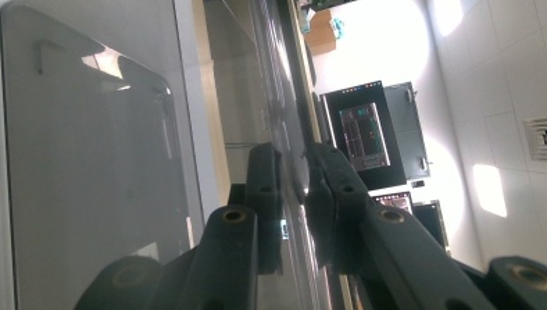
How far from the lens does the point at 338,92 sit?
5.758 feet

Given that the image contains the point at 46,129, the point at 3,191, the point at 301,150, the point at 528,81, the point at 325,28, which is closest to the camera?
the point at 301,150

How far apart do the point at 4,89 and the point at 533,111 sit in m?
3.394

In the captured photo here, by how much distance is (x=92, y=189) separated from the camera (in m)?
0.185

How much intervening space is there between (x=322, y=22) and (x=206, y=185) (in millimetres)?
3759

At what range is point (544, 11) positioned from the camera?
2.317 m

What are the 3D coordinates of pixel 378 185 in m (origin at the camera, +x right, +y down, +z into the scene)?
(0.575, 0.167, 1.677)

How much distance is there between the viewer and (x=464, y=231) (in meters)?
3.793

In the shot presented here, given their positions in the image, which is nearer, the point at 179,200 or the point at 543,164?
the point at 179,200

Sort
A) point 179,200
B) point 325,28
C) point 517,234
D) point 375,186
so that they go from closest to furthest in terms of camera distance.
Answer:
1. point 179,200
2. point 375,186
3. point 517,234
4. point 325,28

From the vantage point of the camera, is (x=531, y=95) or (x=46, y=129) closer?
(x=46, y=129)

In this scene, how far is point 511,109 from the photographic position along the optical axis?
9.279 ft

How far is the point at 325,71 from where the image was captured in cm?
402.2

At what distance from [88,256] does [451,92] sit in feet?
14.206

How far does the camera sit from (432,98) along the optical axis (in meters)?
3.844

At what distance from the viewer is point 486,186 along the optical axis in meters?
3.420

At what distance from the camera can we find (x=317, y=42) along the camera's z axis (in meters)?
3.680

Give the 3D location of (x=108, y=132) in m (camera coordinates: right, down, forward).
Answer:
(-0.116, -0.016, 0.208)

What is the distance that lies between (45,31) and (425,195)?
13.998 feet

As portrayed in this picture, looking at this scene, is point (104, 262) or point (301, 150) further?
point (104, 262)

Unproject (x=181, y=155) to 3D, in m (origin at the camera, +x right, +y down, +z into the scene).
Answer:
(-0.092, 0.000, 0.298)

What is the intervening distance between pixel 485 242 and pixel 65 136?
4.482m

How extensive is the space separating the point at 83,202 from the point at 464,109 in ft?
13.609
